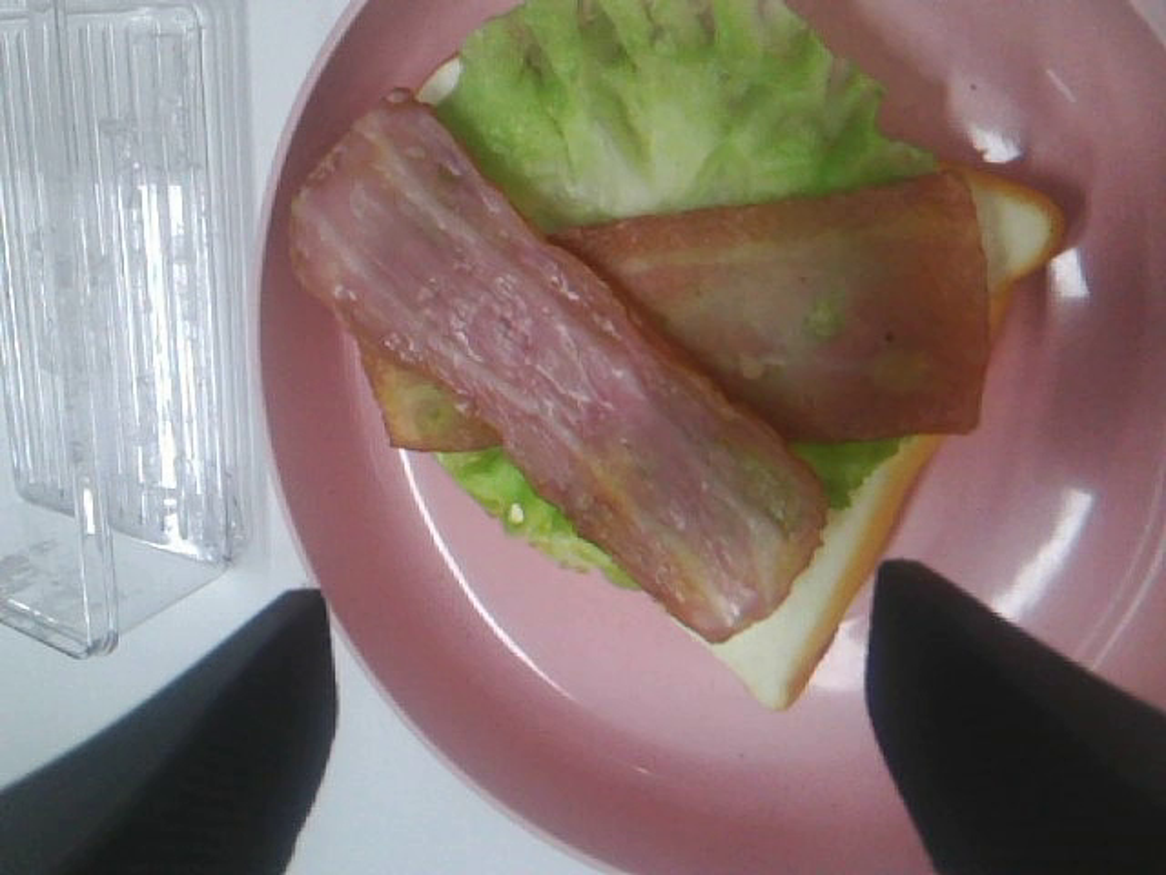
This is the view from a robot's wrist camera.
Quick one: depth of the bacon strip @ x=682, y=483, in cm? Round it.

Depth: 17 cm.

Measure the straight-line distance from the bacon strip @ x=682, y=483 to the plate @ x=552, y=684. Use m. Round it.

~0.09 m

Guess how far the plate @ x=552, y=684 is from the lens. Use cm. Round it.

About 23 cm.

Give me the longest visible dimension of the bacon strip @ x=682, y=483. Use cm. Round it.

About 13 cm.

